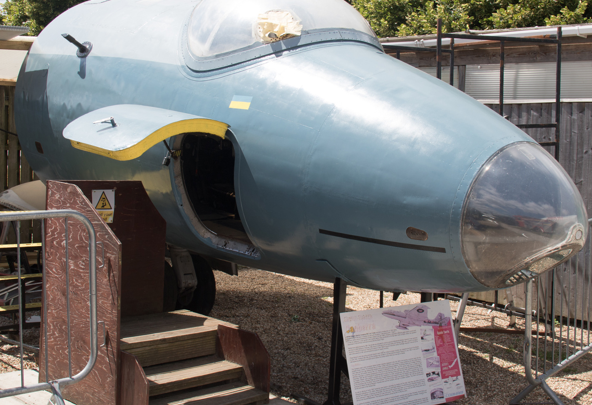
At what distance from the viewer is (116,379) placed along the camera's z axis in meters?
4.04

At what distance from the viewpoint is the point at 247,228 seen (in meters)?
4.19

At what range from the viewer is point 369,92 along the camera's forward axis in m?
3.80

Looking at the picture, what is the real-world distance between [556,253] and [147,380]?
2470 millimetres

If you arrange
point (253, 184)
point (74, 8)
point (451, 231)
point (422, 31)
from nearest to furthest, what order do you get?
point (451, 231)
point (253, 184)
point (74, 8)
point (422, 31)

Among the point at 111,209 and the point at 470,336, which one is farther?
the point at 470,336

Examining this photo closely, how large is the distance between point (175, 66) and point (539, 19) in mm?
13351

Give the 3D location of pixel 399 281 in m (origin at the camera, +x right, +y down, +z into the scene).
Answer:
(0.60, 0.46, 3.80)

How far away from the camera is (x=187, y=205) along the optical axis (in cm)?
450

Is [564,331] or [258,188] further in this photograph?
[564,331]

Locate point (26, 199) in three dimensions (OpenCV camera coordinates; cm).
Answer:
(-277, -3, 668)

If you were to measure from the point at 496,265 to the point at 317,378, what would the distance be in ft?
7.44

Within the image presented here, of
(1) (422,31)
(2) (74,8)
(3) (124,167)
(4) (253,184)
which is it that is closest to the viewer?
(4) (253,184)

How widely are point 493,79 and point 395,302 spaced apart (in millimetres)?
2937

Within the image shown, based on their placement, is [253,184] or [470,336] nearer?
[253,184]

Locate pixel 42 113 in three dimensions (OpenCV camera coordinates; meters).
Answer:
(-2.13, -0.75, 5.47)

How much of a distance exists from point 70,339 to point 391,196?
7.50 ft

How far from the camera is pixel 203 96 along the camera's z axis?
4302 mm

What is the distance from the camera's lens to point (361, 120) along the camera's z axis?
3680 mm

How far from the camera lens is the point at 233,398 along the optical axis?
4.34 m

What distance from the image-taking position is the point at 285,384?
198 inches

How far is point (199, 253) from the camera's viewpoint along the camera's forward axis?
4932 millimetres

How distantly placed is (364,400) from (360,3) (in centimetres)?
1660
